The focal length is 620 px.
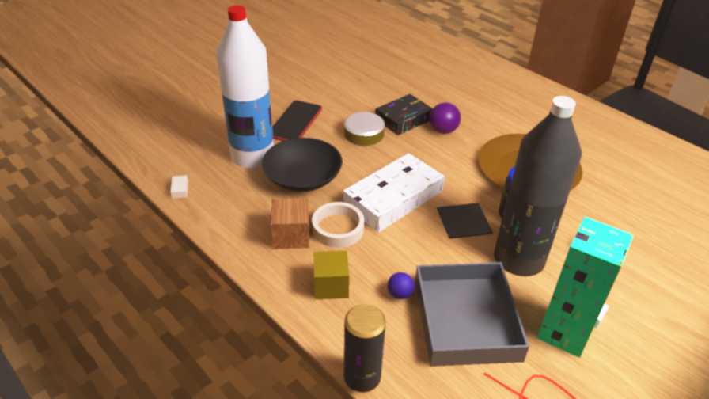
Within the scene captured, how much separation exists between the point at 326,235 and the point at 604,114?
0.74 m

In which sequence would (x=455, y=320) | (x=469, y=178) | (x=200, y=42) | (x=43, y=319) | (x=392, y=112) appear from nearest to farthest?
(x=455, y=320), (x=469, y=178), (x=392, y=112), (x=200, y=42), (x=43, y=319)

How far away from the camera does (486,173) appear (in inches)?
47.27

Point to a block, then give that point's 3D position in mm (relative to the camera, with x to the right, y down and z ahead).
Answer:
[179, 187], at (-327, -23, 1151)

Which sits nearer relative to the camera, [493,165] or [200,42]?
[493,165]

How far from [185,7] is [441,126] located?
91.0 cm

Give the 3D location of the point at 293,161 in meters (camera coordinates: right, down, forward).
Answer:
(-0.121, -0.075, 1.229)

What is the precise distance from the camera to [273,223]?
40.04 inches

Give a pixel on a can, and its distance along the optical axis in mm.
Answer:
(364, 129), 1269 mm

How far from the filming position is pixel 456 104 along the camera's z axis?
55.51 inches

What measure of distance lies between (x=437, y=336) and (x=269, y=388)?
848mm

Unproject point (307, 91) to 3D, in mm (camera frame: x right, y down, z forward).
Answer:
(-110, -252, 1440)

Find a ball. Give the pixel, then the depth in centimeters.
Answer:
(400,285), 95.3 centimeters

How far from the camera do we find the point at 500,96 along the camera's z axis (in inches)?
56.76

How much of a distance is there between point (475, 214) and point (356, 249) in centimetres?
23.8

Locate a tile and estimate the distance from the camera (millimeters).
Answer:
(464, 220), 1117 millimeters

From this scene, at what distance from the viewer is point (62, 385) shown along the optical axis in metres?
1.63

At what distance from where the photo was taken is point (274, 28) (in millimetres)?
1676

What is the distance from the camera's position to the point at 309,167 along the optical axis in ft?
4.01

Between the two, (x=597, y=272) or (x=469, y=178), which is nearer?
(x=597, y=272)

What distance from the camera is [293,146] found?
48.54 inches
